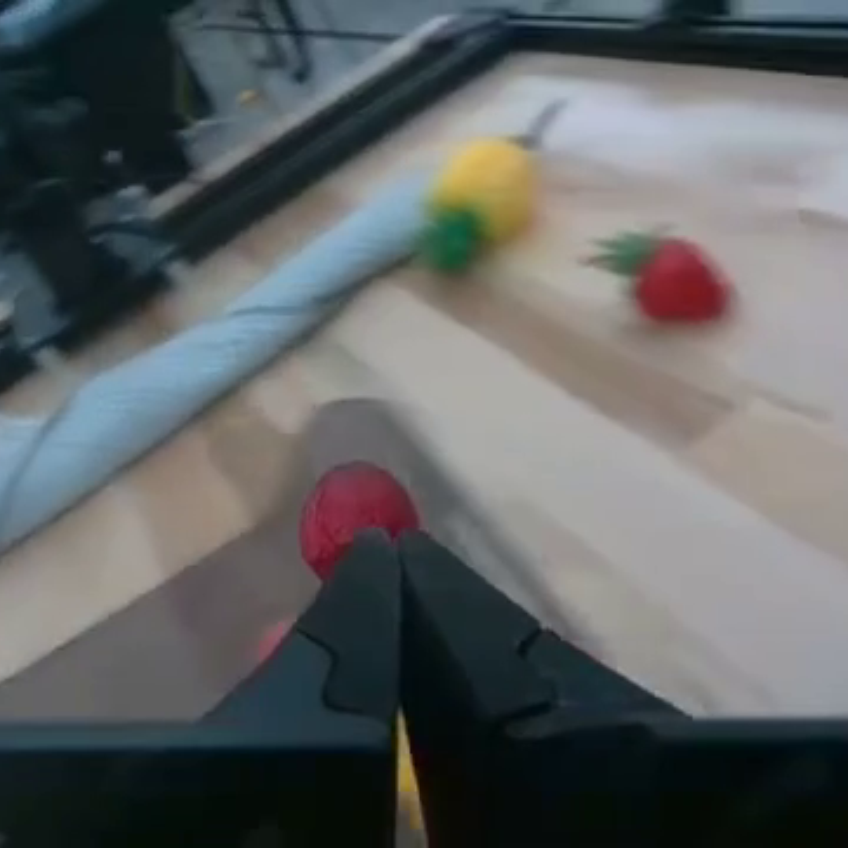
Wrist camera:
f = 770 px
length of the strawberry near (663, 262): 48 millimetres.
